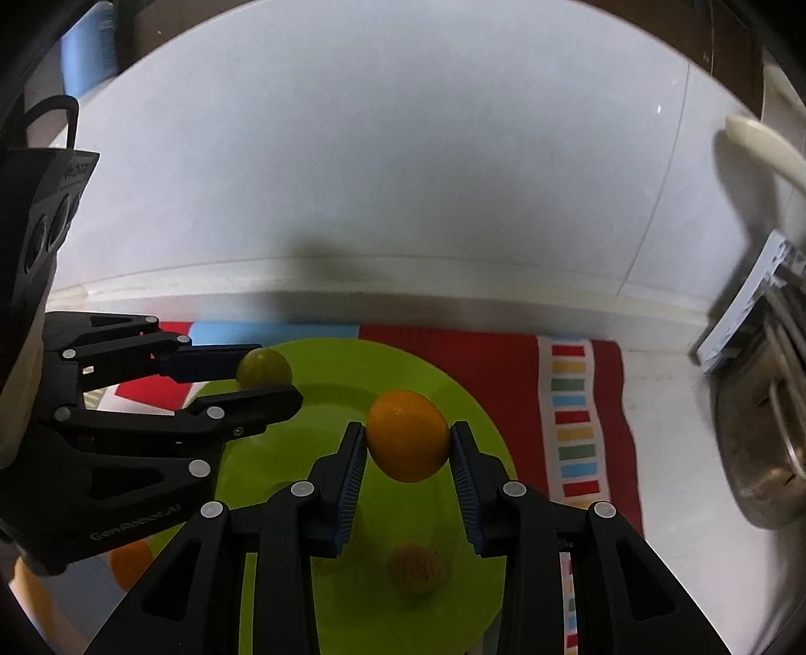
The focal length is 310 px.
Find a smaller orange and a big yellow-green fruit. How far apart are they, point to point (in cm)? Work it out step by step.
Smaller orange: pixel (407, 431), depth ≈ 10.5 cm
Big yellow-green fruit: pixel (261, 367), depth ≈ 13.6 cm
Difference across the image ≈ 7.2 cm
Depth difference = 13.6 − 10.5 = 3.1 cm
Distance = √(difference across the image² + depth difference²) = √(7.2² + 3.1²) = 7.8 cm
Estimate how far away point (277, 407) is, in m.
0.127
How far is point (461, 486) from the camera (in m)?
0.088
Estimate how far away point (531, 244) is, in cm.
18.6
